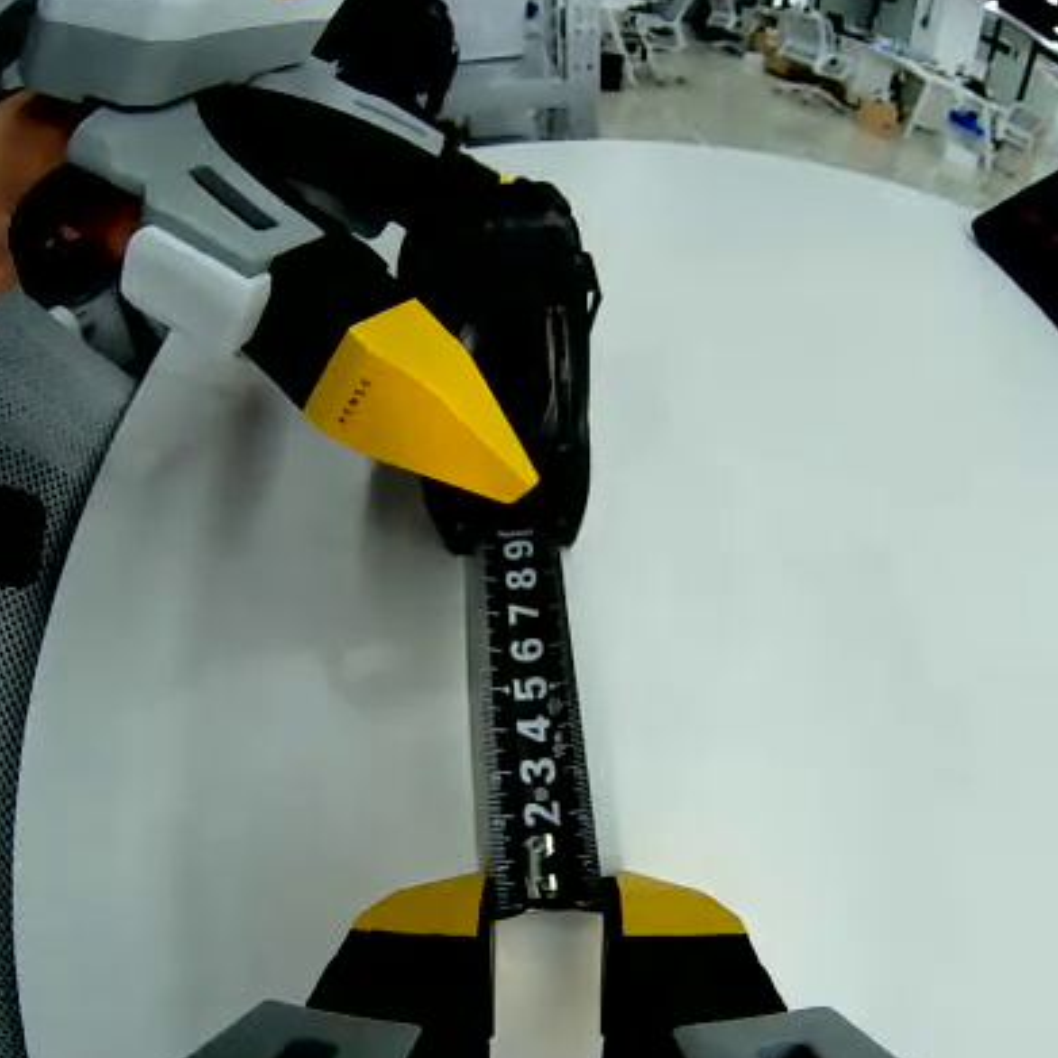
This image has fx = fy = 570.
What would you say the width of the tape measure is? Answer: ~2.2cm.
